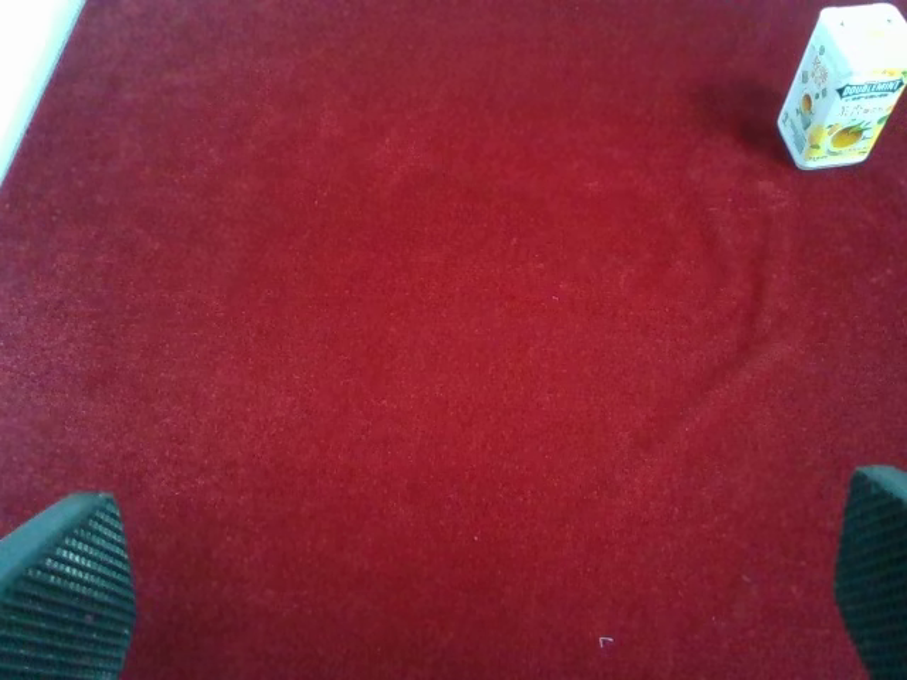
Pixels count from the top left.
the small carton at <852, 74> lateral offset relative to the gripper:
Right 19.6 cm
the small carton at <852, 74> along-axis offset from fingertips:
34.9 cm
